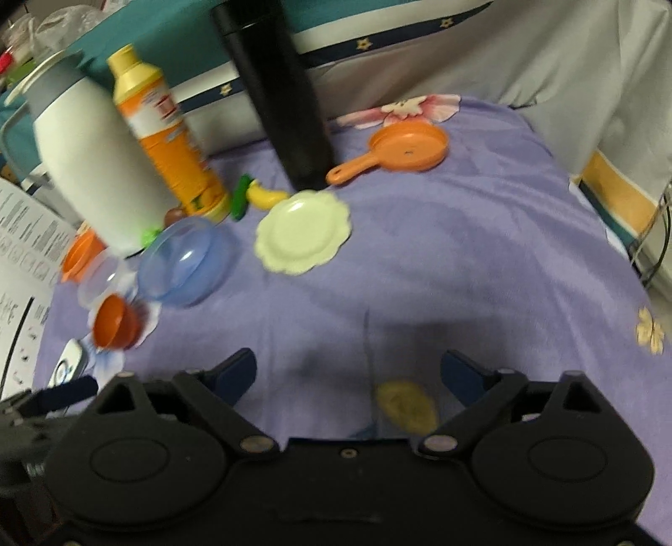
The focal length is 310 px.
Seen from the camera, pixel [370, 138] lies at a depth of 34.6 cm.
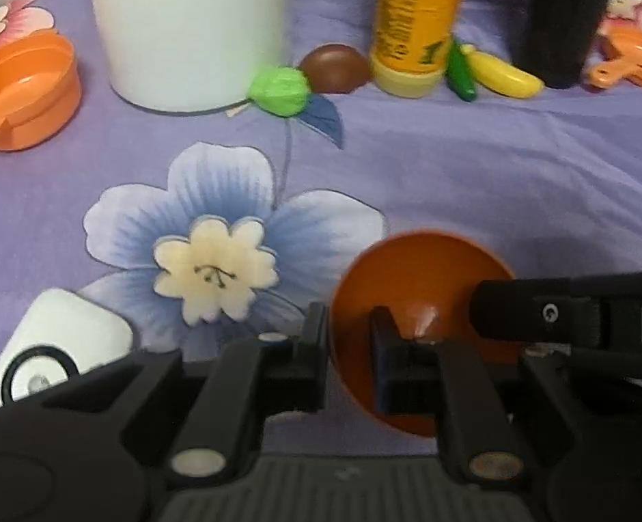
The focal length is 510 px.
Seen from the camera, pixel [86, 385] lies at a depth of 8.3 cm.
